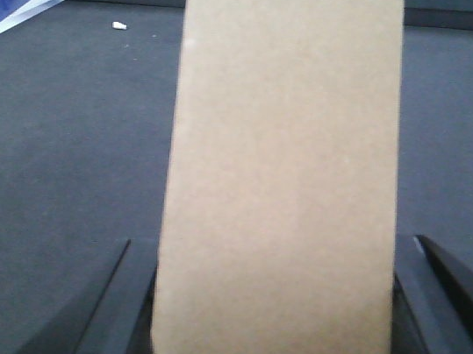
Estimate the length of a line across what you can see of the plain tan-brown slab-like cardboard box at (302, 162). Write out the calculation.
True size ≈ 4.7 cm
Edge pixels: (170, 158), (396, 166)
Size in the image = sqrt((396 - 170)^2 + (166 - 158)^2) = 226 px
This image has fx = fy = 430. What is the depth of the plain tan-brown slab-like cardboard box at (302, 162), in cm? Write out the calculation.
Depth = focal length * true size / size in the image = 430 * 4.7 / 226 = 8.9 cm
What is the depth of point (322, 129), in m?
0.090
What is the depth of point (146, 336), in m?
0.084
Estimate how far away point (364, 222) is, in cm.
8.8
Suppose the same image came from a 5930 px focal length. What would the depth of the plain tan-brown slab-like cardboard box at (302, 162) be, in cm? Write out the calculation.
Depth = focal length * true size / size in the image = 5930 * 4.7 / 226 = 123.3 cm
